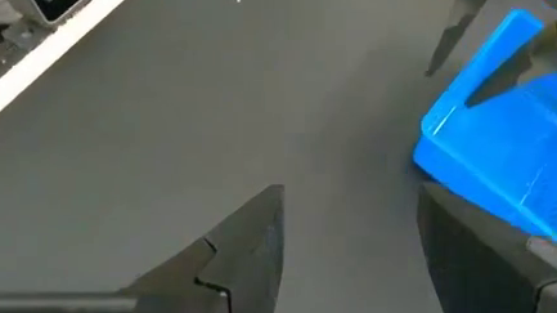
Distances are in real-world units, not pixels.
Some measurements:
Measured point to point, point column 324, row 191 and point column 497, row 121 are 16.4 cm apart.
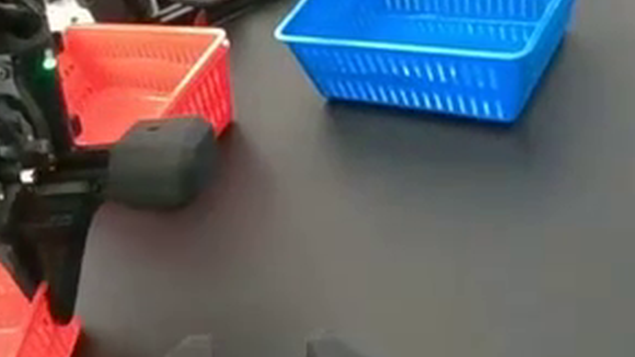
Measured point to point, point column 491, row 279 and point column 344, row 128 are 14.4 cm apart.
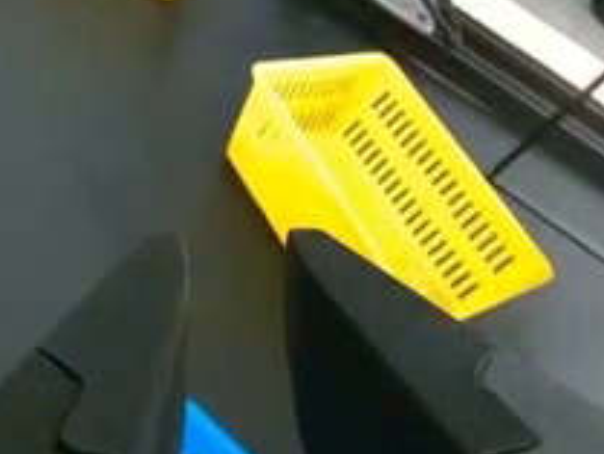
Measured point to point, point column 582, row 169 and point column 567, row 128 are 3.1 cm apart.
